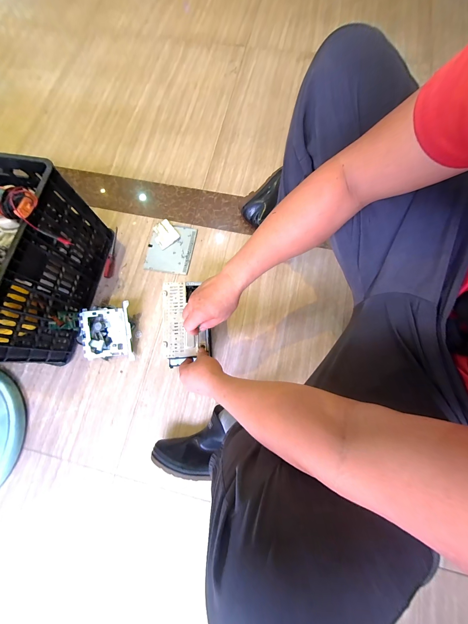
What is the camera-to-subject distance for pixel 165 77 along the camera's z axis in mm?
1021

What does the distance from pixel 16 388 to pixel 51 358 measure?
161 mm

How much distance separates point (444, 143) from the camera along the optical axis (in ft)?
0.689

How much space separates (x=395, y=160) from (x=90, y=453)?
3.079 ft

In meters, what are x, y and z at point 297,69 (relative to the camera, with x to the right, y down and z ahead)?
(0.283, -1.080, 0.998)

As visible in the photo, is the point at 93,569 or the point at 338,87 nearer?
the point at 338,87

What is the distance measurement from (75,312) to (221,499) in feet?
2.185

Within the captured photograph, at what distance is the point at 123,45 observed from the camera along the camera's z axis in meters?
1.031

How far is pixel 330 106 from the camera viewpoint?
0.314m

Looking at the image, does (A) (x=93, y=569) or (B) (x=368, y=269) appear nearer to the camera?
(B) (x=368, y=269)

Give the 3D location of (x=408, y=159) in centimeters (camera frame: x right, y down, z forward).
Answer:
(18.9, -16.5, 24.2)

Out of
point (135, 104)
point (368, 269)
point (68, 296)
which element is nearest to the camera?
point (368, 269)

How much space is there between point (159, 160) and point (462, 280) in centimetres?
100.4

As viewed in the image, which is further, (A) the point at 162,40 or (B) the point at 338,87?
(A) the point at 162,40

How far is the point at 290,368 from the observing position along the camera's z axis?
67.0 cm

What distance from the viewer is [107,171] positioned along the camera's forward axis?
0.902 m

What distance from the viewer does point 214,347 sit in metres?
0.697

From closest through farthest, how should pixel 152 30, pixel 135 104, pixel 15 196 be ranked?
pixel 15 196 → pixel 135 104 → pixel 152 30

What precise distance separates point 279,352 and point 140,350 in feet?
1.424

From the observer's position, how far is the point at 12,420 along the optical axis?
65.8cm

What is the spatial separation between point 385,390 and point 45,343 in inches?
31.16

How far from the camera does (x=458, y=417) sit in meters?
0.262

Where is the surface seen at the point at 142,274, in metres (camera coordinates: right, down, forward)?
(-0.314, -0.127, 0.767)
